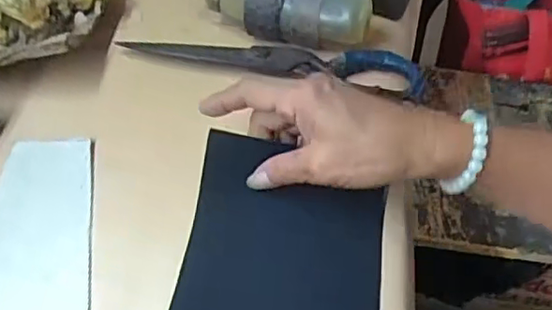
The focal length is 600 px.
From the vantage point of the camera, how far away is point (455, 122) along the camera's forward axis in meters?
0.333

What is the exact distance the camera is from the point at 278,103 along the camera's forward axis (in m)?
0.344

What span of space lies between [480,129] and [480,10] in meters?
0.458

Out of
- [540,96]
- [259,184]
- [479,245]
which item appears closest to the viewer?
[259,184]

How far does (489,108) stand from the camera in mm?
667

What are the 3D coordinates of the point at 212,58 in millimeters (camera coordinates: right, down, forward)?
(-47, -72, 459)

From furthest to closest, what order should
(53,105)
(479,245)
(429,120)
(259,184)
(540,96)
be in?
1. (540,96)
2. (479,245)
3. (53,105)
4. (259,184)
5. (429,120)

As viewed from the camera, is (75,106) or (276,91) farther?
(75,106)

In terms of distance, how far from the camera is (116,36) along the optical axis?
0.493 meters

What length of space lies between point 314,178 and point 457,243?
0.233 metres

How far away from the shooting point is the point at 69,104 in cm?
43.9

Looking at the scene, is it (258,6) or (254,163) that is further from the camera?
(258,6)

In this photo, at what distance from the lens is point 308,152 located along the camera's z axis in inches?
13.35

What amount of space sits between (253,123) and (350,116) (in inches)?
2.84

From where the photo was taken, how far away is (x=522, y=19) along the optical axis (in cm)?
70.8

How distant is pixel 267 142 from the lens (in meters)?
0.374

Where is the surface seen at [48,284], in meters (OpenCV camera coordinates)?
(-0.127, 0.073, 0.347)

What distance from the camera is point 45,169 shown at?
1.309 feet

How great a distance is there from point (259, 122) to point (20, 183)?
0.158 meters

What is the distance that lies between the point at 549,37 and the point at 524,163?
463mm

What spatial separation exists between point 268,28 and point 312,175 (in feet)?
0.521

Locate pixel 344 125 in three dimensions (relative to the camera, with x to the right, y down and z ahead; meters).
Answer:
(0.038, -0.016, 0.325)

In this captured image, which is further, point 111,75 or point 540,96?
point 540,96
